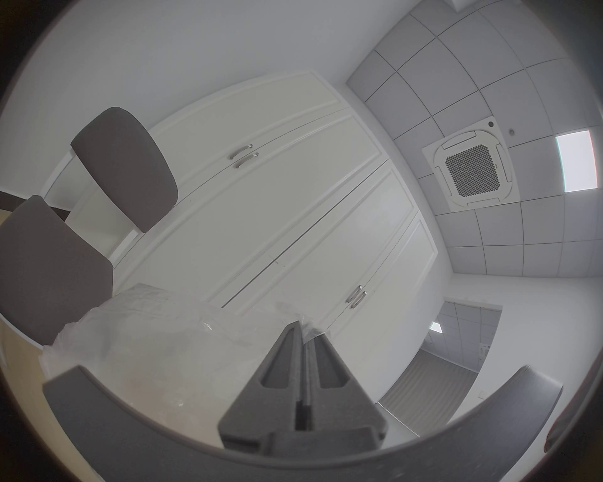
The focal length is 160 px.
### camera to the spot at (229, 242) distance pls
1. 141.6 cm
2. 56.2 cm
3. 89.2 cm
2

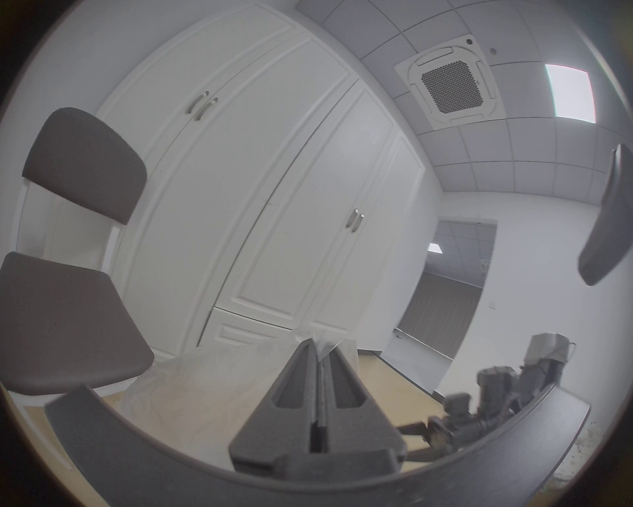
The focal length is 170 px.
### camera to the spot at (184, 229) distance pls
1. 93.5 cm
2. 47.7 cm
2

